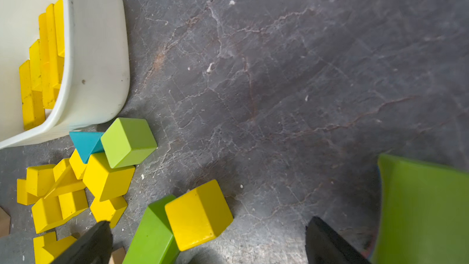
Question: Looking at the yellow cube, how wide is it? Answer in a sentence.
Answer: The width across the yellow cube works out to 4.0 cm.

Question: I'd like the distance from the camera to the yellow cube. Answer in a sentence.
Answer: The yellow cube is at a depth of 12.3 cm.

